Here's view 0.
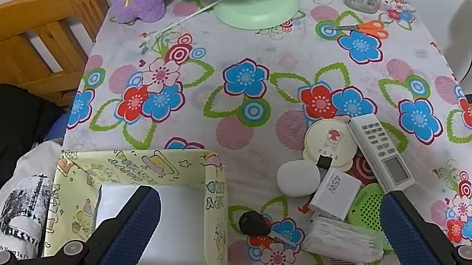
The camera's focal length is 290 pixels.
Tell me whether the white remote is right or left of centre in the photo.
right
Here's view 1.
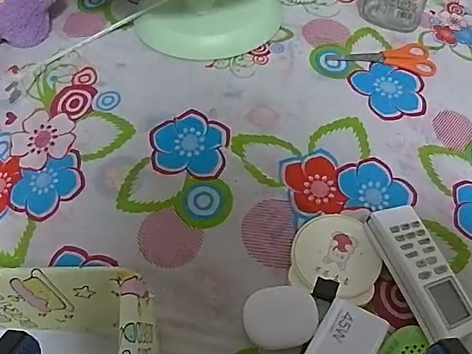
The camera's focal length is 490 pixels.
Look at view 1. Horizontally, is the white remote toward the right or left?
right
